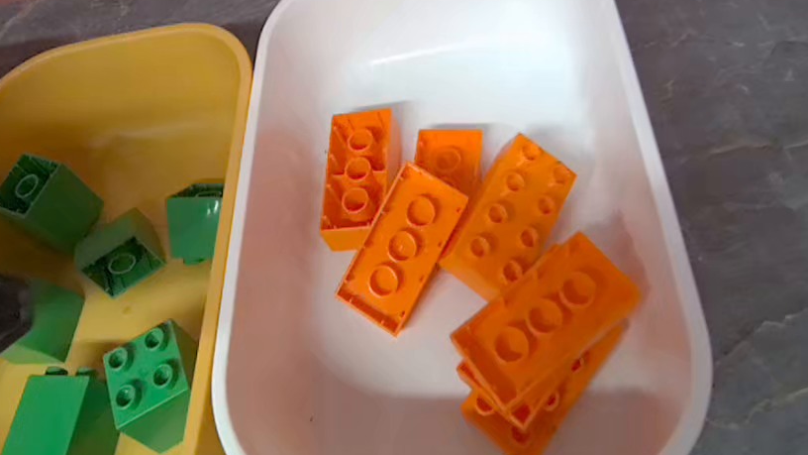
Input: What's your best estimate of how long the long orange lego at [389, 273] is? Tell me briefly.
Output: close to 6.3 cm
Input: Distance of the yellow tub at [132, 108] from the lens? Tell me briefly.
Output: 38.9 cm from the camera.
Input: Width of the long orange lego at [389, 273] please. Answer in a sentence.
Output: That'd be about 3.1 cm.
